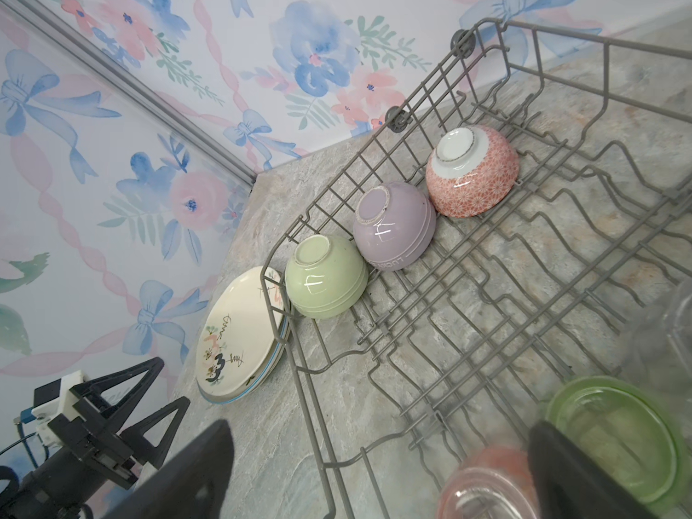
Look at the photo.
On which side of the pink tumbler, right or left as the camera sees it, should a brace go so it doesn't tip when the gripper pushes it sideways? right
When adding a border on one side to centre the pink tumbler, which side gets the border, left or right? right
